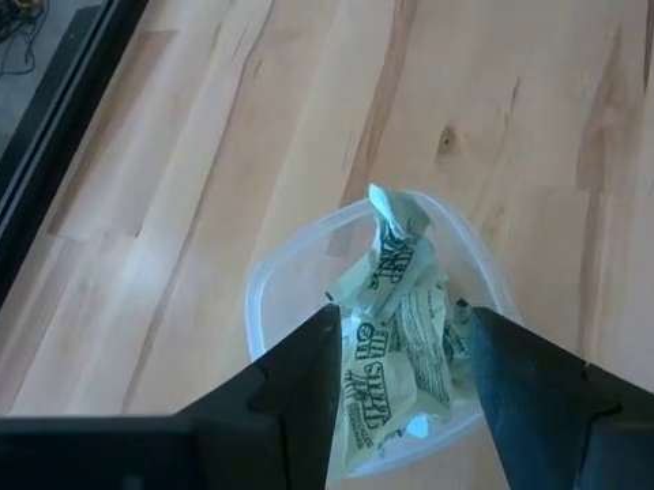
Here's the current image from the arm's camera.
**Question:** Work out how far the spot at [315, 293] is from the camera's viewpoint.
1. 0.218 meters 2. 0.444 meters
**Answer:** 1.

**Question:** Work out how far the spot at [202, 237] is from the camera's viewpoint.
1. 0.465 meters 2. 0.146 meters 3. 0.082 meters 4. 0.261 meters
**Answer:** 4.

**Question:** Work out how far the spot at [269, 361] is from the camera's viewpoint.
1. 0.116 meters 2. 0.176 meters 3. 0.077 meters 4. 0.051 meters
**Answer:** 3.

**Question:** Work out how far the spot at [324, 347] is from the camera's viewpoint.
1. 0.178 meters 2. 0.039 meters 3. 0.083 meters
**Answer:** 3.

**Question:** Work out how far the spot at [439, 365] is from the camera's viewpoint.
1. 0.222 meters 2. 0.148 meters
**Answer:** 2.

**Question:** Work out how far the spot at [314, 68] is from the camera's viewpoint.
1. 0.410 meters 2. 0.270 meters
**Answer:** 2.

